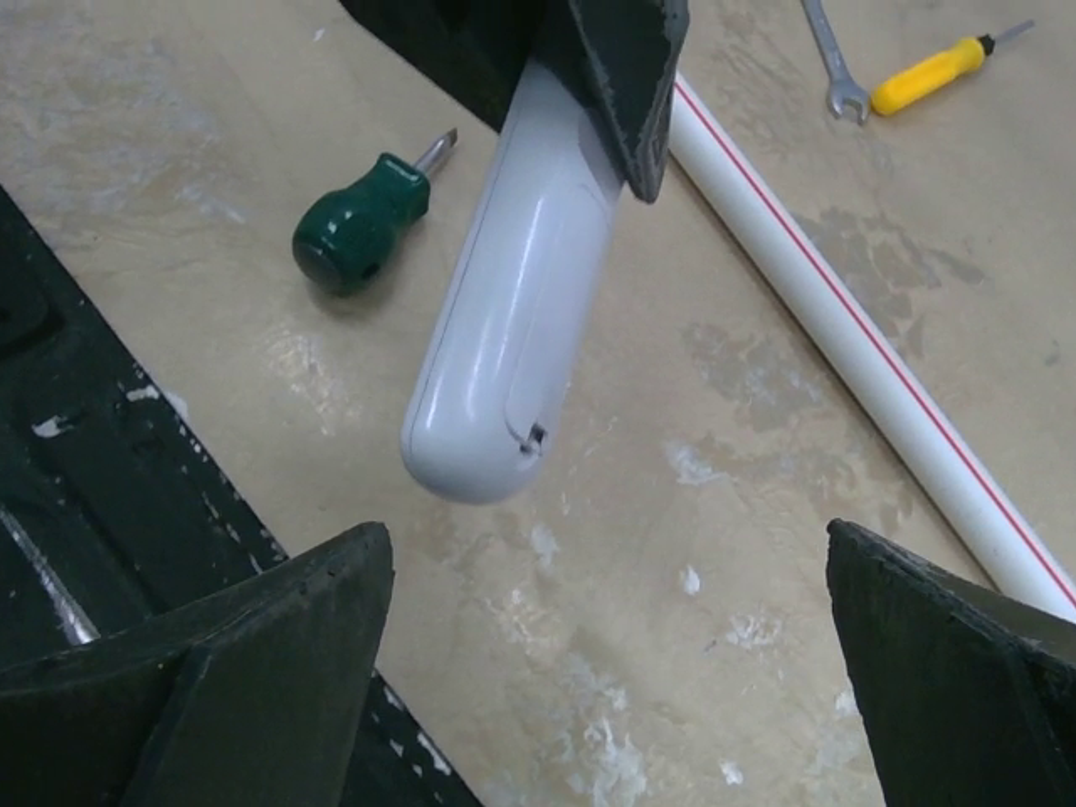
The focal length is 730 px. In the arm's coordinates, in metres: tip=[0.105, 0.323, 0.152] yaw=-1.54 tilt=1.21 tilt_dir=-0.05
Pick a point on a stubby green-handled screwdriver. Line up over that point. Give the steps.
Stubby green-handled screwdriver: pixel (355, 222)
Going straight down, the gripper lands at: (540, 620)
Gap right in the picture: about -0.079 m
Gap up in the picture: about 0.136 m
Picture right, in the arm's axes = (cos(yaw), sin(yaw)) = (cos(-1.54), sin(-1.54)) = (0.031, -1.000)
Picture up, in the arm's axes = (-sin(yaw), cos(yaw)) = (1.000, 0.031)
Move = gap right * picture right + gap up * picture up = -0.079 * (0.031, -1.000) + 0.136 * (1.000, 0.031) = (0.134, 0.083) m
Goal = tip + move = (0.105, 0.323) + (0.134, 0.083) = (0.239, 0.406) m
Distance to move = sqrt(0.134^2 + 0.083^2) = 0.158 m
Already lined up (within 0.02 m)? 0.158 >= 0.02, so no
